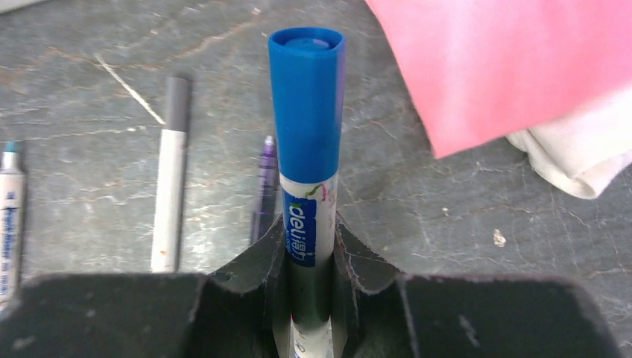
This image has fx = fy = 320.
If you cut the picture in two and binned the half without the white pen at (172, 159), which half, right or left, did you bin? -> right
If the rule is 'grab the blue pen cap at (296, 100) unless it is closer to the camera than the white pen at (172, 159)', should the blue pen cap at (296, 100) be grabbed? -> no
First claim: the white pen at (172, 159) is not nearer the camera than the blue pen cap at (296, 100). Second claim: the blue pen cap at (296, 100) is not nearer the camera than the white pen at (172, 159). Which is accurate, the first claim or the second claim? -> the first claim
After giving the photo a quarter turn to the right, is the gripper below or above the white pen at (172, 159)? -> below
